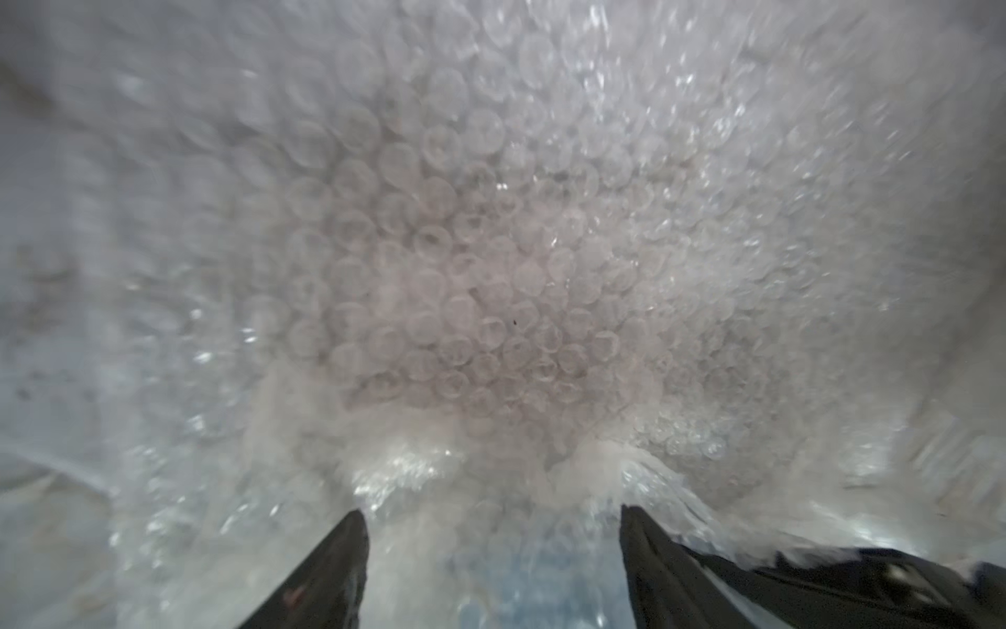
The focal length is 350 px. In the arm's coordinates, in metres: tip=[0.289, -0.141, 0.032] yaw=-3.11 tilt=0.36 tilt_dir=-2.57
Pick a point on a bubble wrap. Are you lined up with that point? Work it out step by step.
Bubble wrap: pixel (473, 247)
Going straight down, the gripper lands at: (480, 467)
Gap right in the picture ≈ -0.002 m
Gap up in the picture ≈ 0.066 m
Picture right, in the arm's axes = (cos(yaw), sin(yaw)) = (cos(-3.11), sin(-3.11)) = (-1.000, -0.032)
Picture up, in the arm's axes = (-sin(yaw), cos(yaw)) = (0.032, -1.000)
Move = gap right · picture right + gap up · picture up = -0.002 · (-1.000, -0.032) + 0.066 · (0.032, -1.000) = (0.004, -0.066) m
New position = tip + move = (0.289, -0.141) + (0.004, -0.066) = (0.293, -0.207) m
Distance to move = √(0.004² + (-0.066)²) = 0.066 m
Lined up (within 0.02 m)? 0.066 ≥ 0.02, so no
